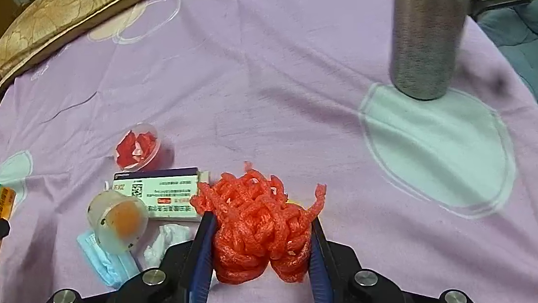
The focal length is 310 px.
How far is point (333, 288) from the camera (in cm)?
7.2
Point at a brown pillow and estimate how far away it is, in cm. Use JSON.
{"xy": [82, 5], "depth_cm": 53.6}
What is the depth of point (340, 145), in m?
0.272
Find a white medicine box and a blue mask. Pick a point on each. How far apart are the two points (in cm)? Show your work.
White medicine box: pixel (161, 198), depth ≈ 26.2 cm
Blue mask: pixel (102, 255), depth ≈ 23.1 cm
Offset in the image plane ≈ 7.1 cm
Depth offset = 26.2 - 23.1 = 3.1 cm
Total distance = √(offset in the image plane² + depth offset²) = √(7.1² + 3.1²) = 7.7 cm
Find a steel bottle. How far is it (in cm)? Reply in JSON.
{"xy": [431, 5], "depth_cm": 19.7}
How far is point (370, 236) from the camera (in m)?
0.221
